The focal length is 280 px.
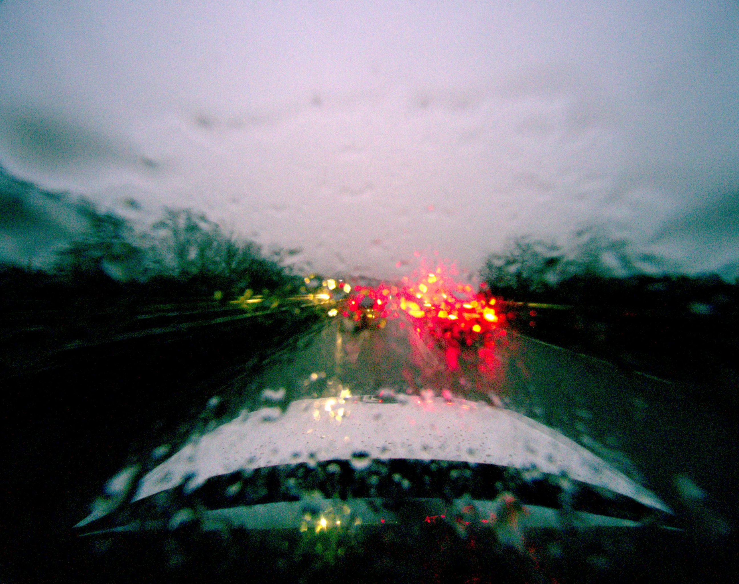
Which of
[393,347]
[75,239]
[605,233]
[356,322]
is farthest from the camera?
[75,239]

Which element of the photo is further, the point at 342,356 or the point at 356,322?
the point at 356,322

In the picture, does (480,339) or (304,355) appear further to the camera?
(480,339)

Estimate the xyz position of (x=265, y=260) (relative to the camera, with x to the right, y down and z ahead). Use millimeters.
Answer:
(-17711, -4803, 44957)

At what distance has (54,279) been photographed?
2332cm

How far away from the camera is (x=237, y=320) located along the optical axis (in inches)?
292

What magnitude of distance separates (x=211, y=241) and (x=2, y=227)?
1951 centimetres

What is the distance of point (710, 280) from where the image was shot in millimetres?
9558

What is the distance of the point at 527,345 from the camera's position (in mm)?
7556

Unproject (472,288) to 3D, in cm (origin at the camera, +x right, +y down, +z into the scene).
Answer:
(313, -7, 888)

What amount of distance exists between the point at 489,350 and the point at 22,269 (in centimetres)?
4975

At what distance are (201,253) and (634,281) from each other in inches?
1900

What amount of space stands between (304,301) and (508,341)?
27.8 feet

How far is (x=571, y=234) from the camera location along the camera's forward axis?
17.4 m

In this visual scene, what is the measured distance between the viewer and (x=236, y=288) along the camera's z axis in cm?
3352

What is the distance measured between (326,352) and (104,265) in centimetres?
4273

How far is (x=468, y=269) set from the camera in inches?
351

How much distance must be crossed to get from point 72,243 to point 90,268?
129 inches

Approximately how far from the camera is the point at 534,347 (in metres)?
7.46

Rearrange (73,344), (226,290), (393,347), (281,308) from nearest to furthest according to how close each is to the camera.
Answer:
(73,344) < (393,347) < (281,308) < (226,290)

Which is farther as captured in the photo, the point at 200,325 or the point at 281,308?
the point at 281,308

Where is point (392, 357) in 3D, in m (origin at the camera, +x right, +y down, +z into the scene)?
(0.42, 1.53, 6.40)

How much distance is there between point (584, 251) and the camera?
16310 mm
